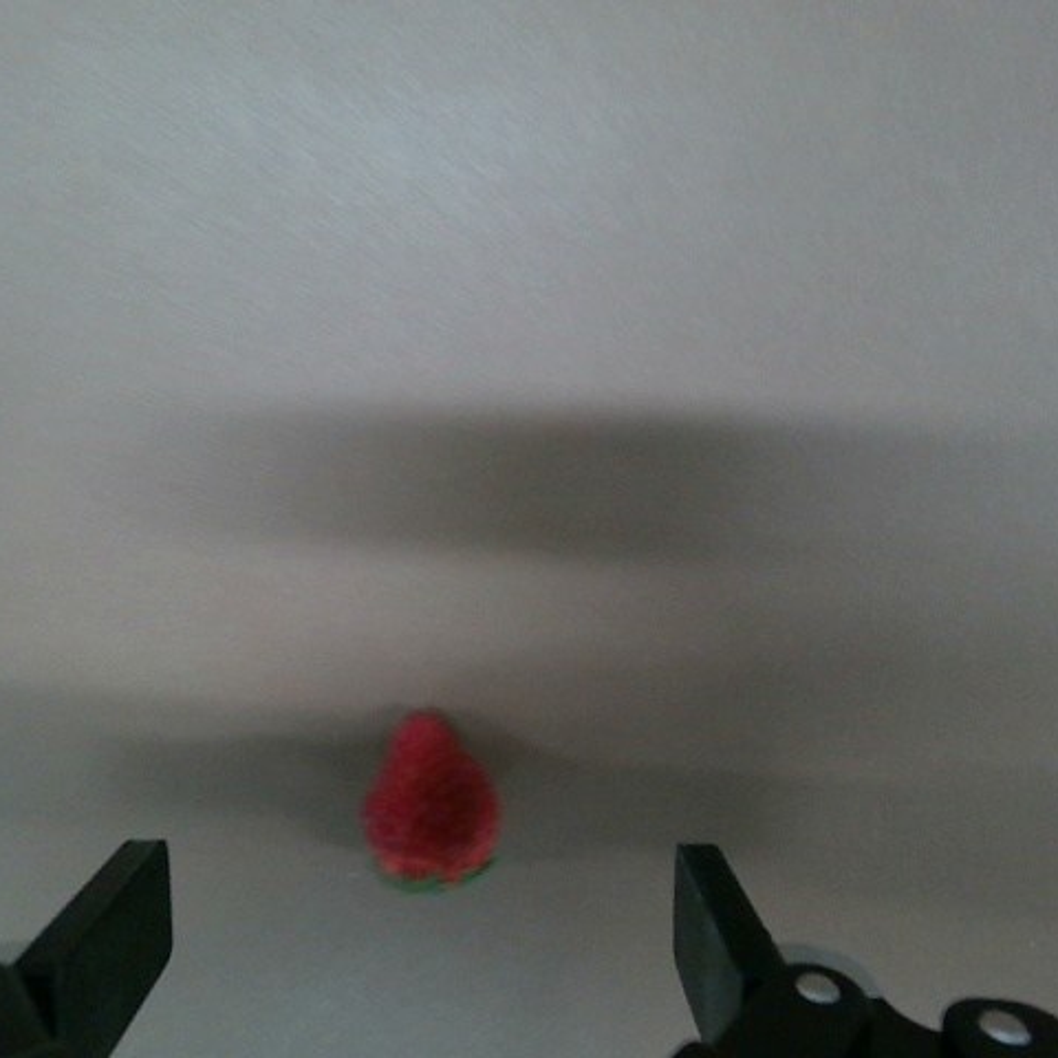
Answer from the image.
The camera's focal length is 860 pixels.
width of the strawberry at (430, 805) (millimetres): 30
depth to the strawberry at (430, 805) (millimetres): 191
